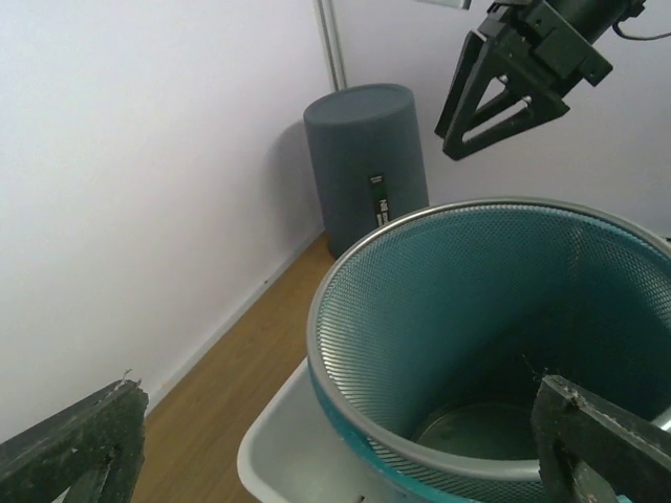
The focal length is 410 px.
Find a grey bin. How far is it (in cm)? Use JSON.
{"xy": [366, 156], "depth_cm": 65.8}
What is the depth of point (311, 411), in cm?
44.6
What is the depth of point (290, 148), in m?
0.823
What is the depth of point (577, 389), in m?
0.083
